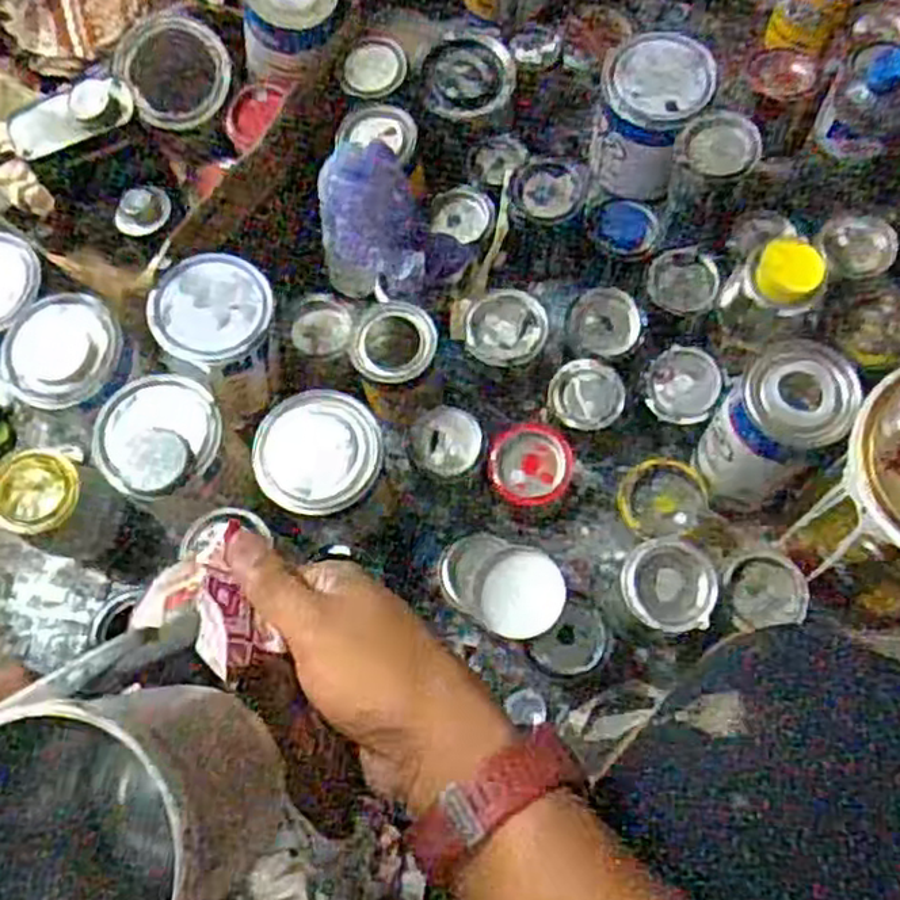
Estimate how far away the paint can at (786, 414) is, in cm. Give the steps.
Opposite edges: (704, 479), (848, 361)
Physical size ≈ 14.9 cm
Apparent size = √((848 - 704)² + (479 - 361)²) = 186 px
Focal length ≈ 890 px
Depth = focal length × physical size / apparent size = 890 × 14.9 / 186 = 71.3 cm
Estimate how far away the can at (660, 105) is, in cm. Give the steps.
Opposite edges: (686, 34), (607, 194)
Physical size ≈ 17.2 cm
Apparent size = √((686 - 607)² + (194 - 34)²) = 178 px
Depth = focal length × physical size / apparent size = 890 × 17.2 / 178 = 86.0 cm
